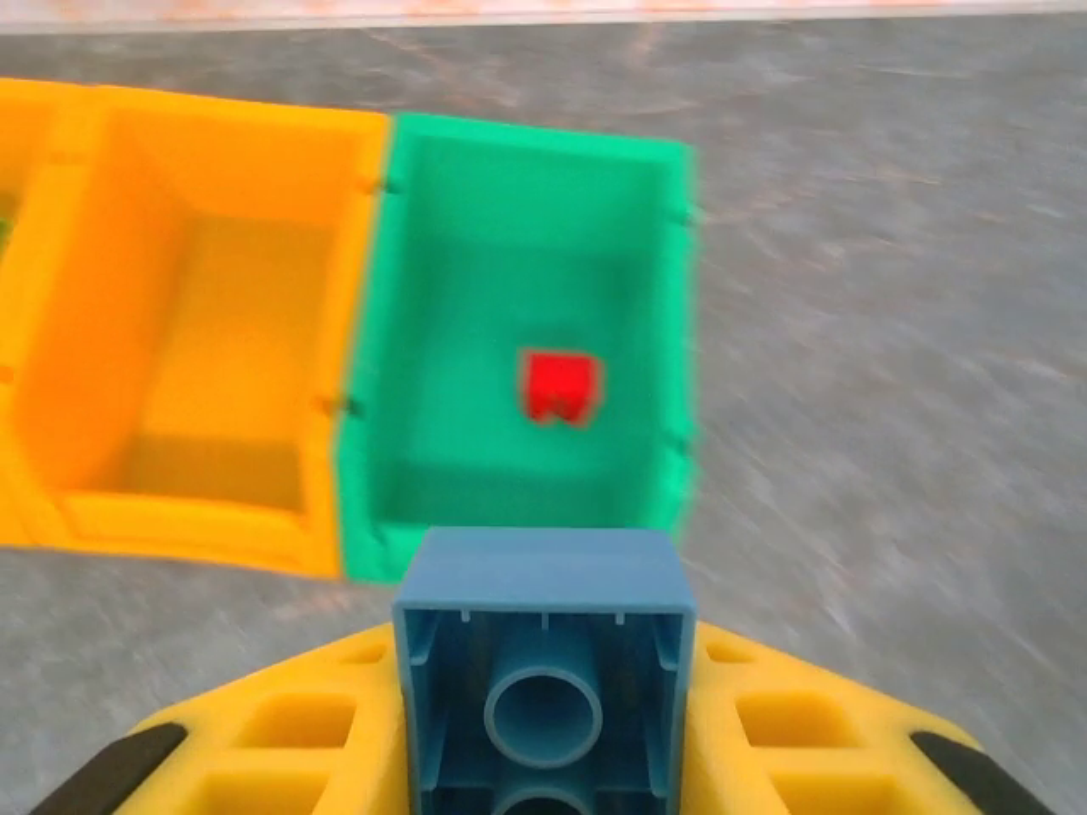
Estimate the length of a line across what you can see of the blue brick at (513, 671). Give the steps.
Real span ~ 3.1 cm
Opposite edges: (399, 671), (688, 671)
Apparent span = 688 - 399 = 289 px
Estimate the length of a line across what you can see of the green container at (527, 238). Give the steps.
Real span ~ 12.0 cm
Opposite edges: (355, 347), (690, 347)
Apparent span = 690 - 355 = 335 px
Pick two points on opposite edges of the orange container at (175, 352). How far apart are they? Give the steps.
Real span ~ 18.0 cm
Opposite edges: (161, 553), (209, 99)
Apparent span = sqrt((209 - 161)**2 + (553 - 99)**2) = 457 px
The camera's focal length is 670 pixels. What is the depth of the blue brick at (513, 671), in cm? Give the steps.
Depth = focal length * real span / apparent span = 670 * 3.1 / 289 = 7.2 cm
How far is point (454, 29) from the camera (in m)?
0.377
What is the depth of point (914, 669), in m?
0.286
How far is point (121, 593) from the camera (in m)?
0.285
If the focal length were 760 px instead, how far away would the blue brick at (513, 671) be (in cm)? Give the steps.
Depth = focal length * real span / apparent span = 760 * 3.1 / 289 = 8.2 cm
